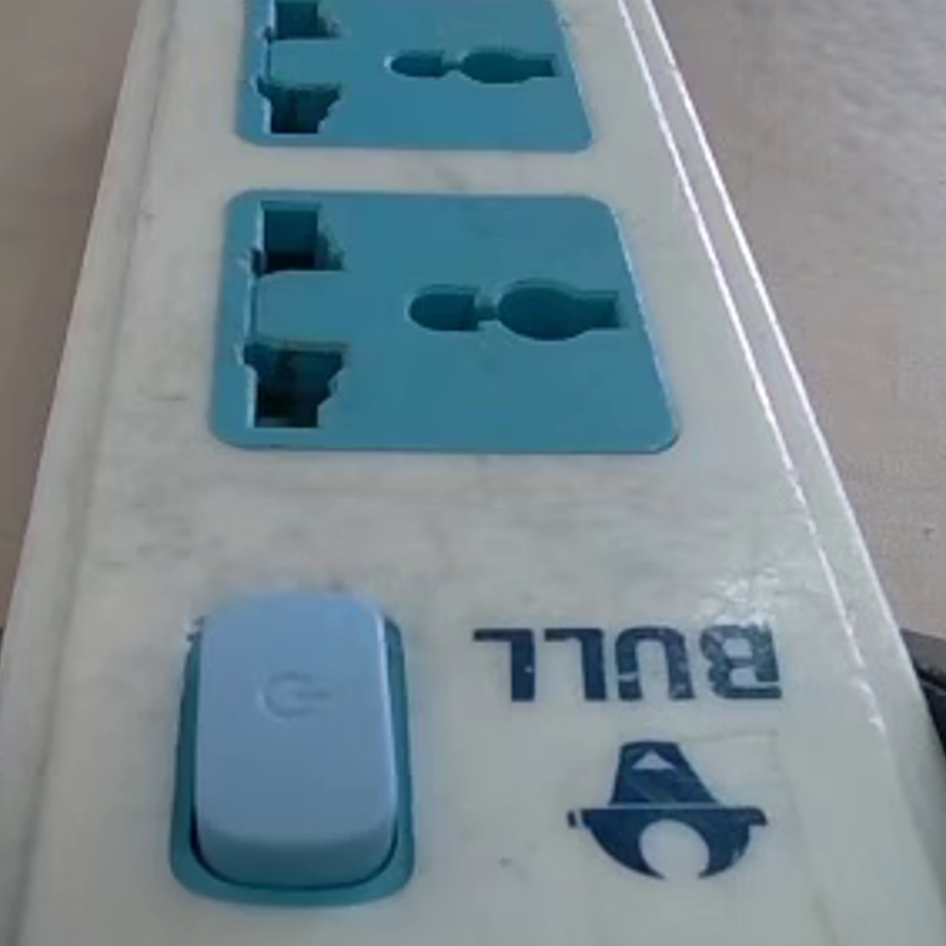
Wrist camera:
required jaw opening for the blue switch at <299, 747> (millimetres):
12
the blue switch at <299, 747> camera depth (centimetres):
6.9
